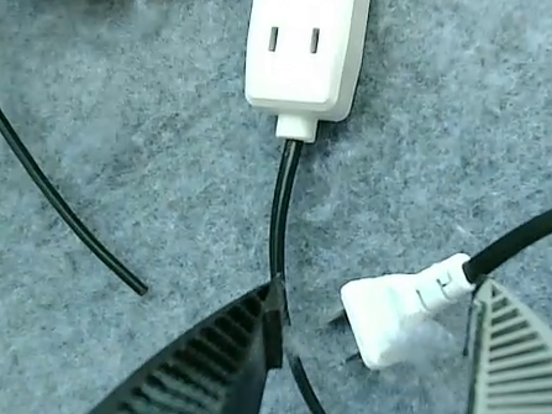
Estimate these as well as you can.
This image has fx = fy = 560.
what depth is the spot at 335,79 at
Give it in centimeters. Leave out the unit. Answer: 16.5
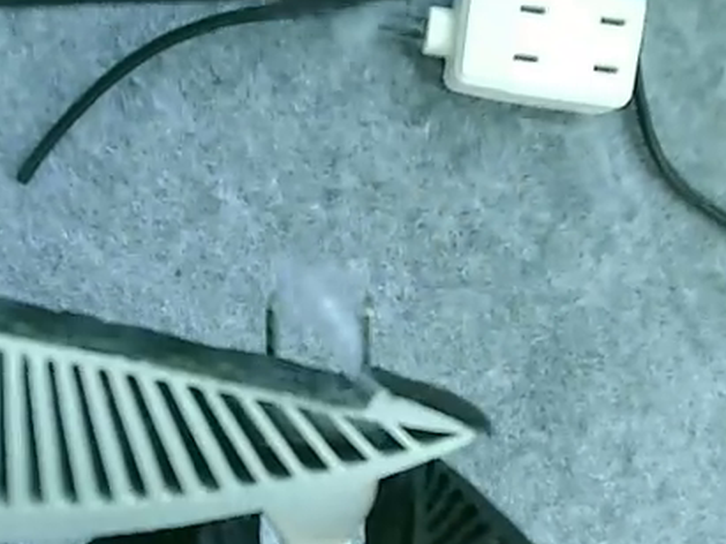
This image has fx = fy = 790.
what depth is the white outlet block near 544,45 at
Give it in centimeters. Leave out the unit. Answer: 21.2
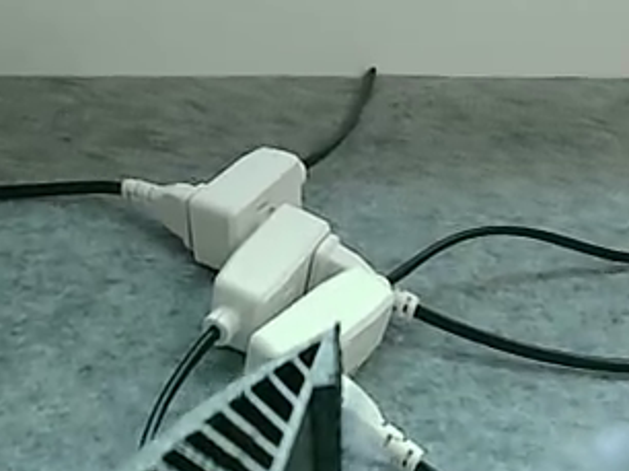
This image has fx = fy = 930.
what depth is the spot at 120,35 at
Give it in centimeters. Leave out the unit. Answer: 45.4
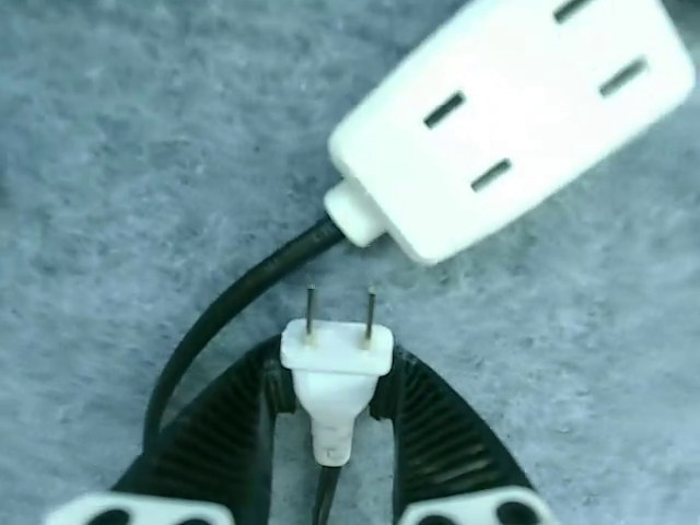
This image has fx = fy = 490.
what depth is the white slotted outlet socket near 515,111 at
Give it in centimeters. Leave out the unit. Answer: 7.2
